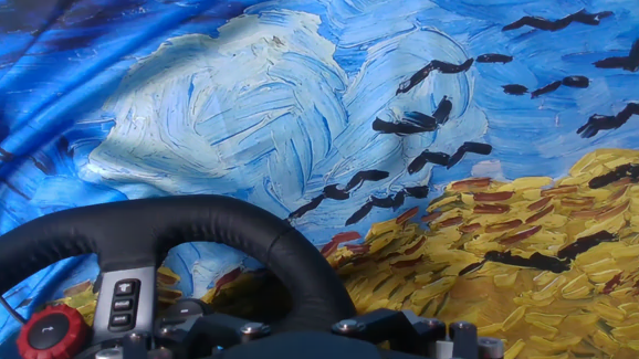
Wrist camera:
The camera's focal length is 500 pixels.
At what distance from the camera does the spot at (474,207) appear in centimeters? 42.5
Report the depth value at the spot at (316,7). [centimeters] 42.0
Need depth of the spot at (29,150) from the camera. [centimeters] 40.6
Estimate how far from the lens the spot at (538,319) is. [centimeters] 42.4
